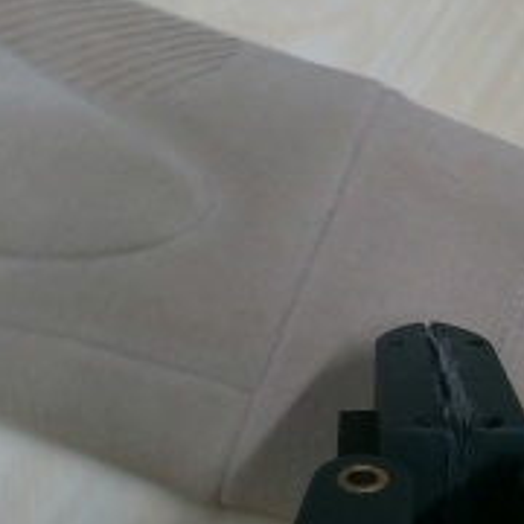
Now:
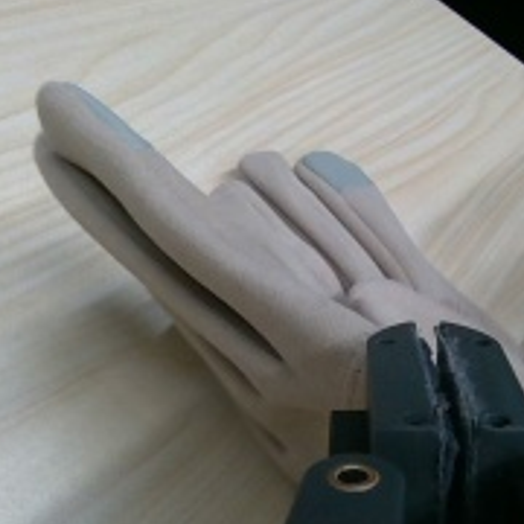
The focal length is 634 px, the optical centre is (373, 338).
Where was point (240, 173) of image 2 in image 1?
out of view
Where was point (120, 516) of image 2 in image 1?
[235, 208]
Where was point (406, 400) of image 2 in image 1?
on the gripper
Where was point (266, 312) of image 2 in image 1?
moved
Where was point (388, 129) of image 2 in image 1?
out of view
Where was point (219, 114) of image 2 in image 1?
out of view
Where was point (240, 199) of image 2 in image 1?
out of view
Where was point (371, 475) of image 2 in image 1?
on the gripper
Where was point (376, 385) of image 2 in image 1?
on the gripper
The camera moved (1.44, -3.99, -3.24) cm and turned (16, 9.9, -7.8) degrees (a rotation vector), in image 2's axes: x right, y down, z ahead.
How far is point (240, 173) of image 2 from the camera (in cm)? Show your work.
Match in image 1: out of view, so can't triangulate
Depth by eye ≈ 24.0 cm
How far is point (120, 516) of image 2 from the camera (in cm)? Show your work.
Match in image 1: (235, 208)
Lens distortion: small
Without the rotation = (235, 208) rotated by (-16, -9.9, 7.8) degrees = (127, 359)
Parallax in y = 359 - 516 = -157 px
Pixels from centre = 359 - 338 = 21 px
Depth = (focal length * move down - pixels from centre * move ahead) / parallax = (634 * (-3.99) - 21 * (-3.24)) / (-157) = (-2529.66 - (-68.04)) / (-157) = -2461.62 / (-157) = 15.7 cm
